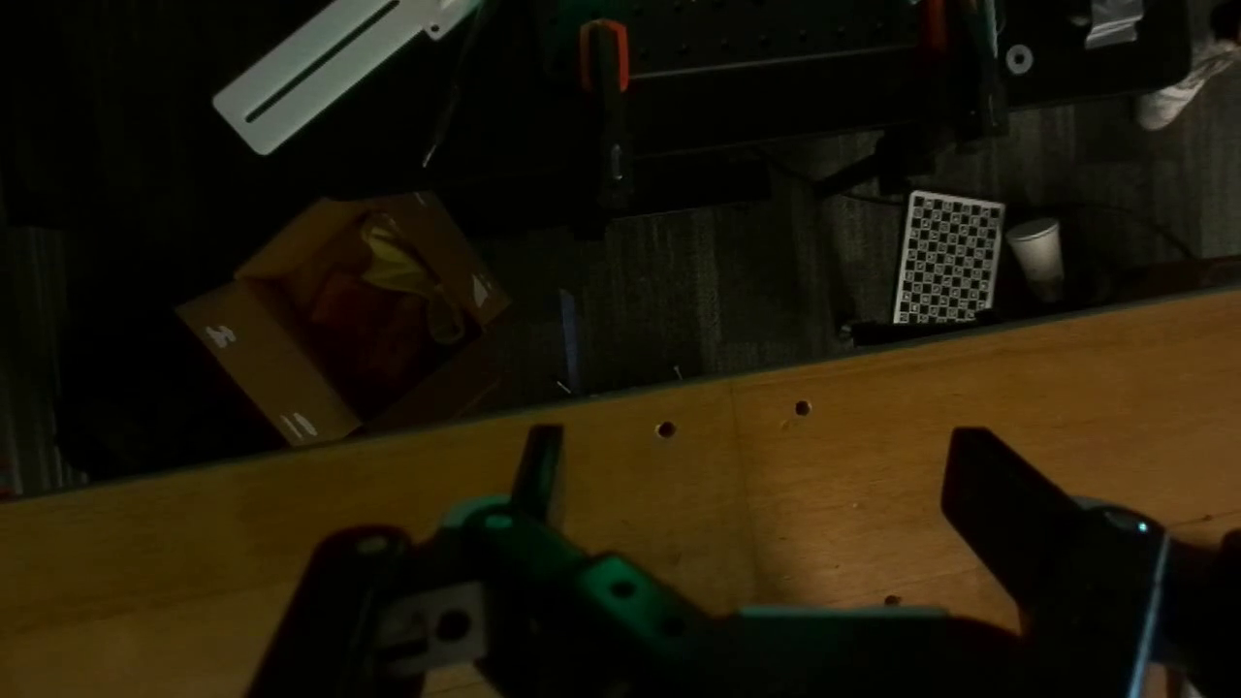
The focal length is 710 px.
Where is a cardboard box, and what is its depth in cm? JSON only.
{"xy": [247, 318], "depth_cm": 104.1}
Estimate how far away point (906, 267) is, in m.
1.423
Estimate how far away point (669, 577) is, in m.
0.409
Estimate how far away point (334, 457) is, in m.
0.379
